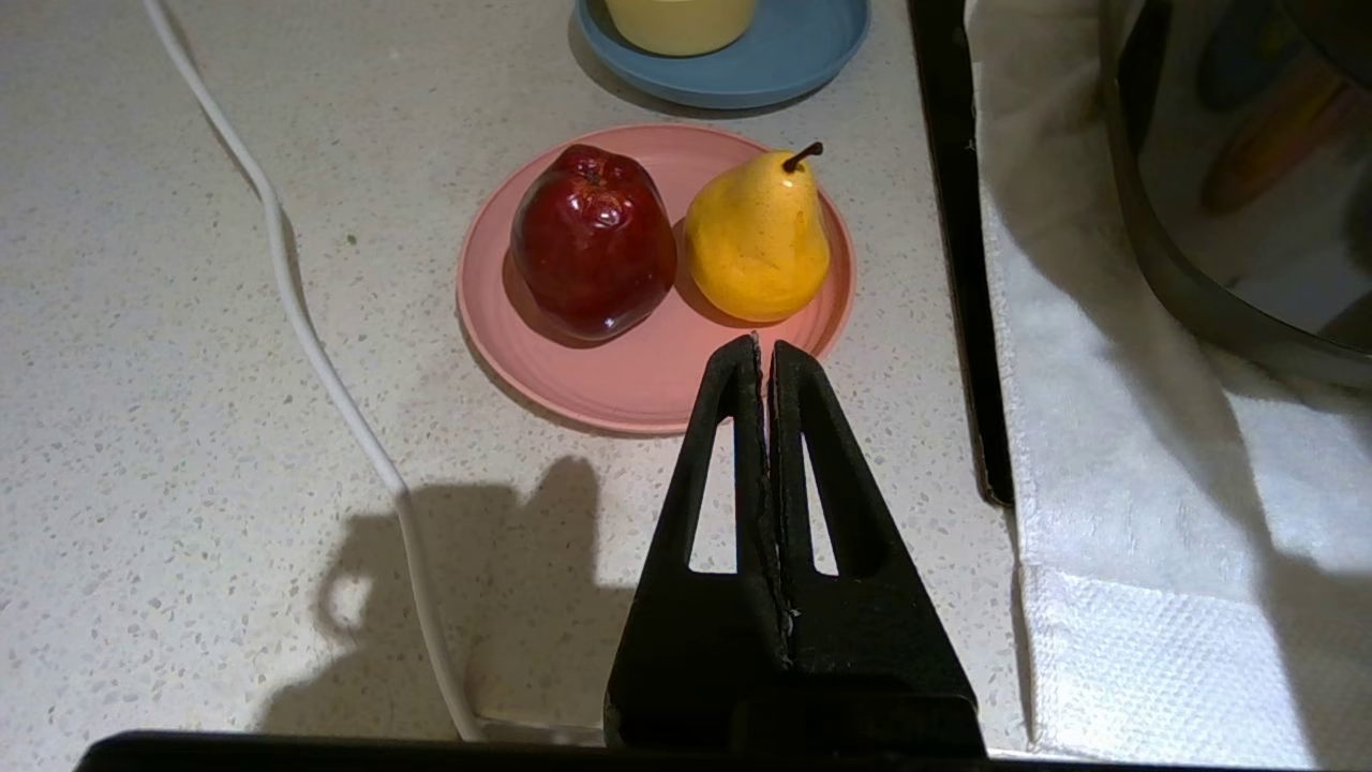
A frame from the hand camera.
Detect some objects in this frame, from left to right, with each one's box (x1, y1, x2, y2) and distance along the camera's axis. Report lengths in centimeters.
pink plate: [457, 123, 854, 434]; 33.2 cm
red apple: [511, 145, 676, 342]; 28.9 cm
blue plate: [577, 0, 869, 109]; 44.8 cm
yellow pear: [685, 143, 830, 323]; 31.0 cm
white paper towel: [968, 0, 1372, 769]; 29.3 cm
metal pot: [1101, 0, 1372, 387]; 26.8 cm

